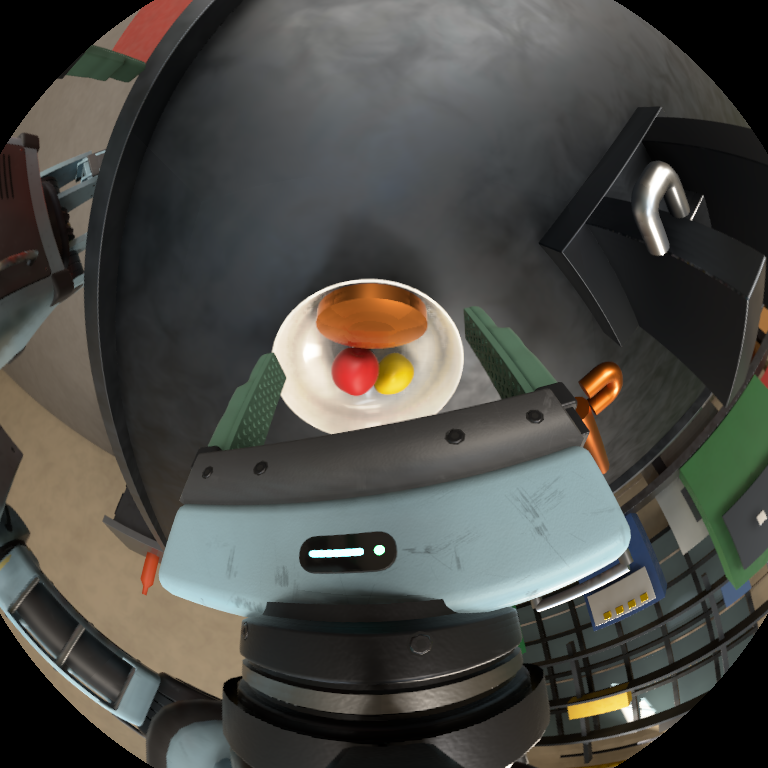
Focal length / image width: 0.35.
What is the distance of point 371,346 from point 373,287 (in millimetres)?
67

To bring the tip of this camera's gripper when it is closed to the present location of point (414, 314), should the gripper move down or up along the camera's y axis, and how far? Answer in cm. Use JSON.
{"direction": "up", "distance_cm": 2.7}

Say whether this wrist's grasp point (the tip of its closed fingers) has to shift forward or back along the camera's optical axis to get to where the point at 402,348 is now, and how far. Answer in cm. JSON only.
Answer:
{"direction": "forward", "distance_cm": 12.1}

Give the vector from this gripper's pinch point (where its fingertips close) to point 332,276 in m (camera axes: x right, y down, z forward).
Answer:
(-0.038, -0.073, 0.075)

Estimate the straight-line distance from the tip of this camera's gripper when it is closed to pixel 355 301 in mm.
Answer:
41

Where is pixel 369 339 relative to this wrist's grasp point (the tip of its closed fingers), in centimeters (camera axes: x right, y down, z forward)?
(-0.3, -1.3, 6.6)

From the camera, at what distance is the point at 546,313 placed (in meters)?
0.262

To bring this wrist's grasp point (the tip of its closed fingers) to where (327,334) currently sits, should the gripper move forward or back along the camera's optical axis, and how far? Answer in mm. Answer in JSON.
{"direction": "forward", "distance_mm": 69}

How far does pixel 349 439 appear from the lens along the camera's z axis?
66mm

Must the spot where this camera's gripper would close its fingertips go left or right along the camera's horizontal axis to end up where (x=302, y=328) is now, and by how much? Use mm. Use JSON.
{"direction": "left", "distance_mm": 65}

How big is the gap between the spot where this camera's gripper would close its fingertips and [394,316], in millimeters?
46

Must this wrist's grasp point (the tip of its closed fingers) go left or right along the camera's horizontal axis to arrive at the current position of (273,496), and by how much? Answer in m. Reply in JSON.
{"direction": "left", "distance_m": 0.018}

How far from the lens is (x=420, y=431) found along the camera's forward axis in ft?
0.208

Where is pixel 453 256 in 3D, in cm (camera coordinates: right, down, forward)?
(6.3, -11.6, 22.2)

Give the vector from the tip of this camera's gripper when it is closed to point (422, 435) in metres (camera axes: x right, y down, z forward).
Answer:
(0.018, 0.035, -0.088)

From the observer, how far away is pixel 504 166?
0.166 metres

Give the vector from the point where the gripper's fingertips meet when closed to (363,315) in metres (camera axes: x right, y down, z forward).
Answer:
(-0.006, -0.025, 0.033)

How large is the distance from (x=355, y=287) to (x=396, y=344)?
0.075 m

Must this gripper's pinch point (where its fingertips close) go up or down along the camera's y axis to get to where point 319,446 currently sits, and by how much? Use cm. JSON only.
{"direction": "down", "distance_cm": 3.9}

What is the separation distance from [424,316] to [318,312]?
7.9cm
